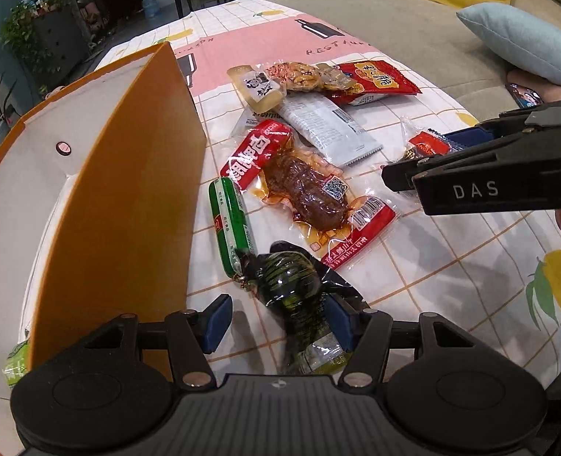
1. What's the camera depth reading for the dark green-black packet at x=295, y=287? Use millimetres. Tell me briefly.
It's roughly 138 mm from the lens.
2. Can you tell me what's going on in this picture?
A black gripper hovers over a table scattered with small shiny snack packets, with an open cardboard box on the left.
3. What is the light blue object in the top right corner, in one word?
Cushion
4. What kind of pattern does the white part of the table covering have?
It has a grid of thin lines that form squares.
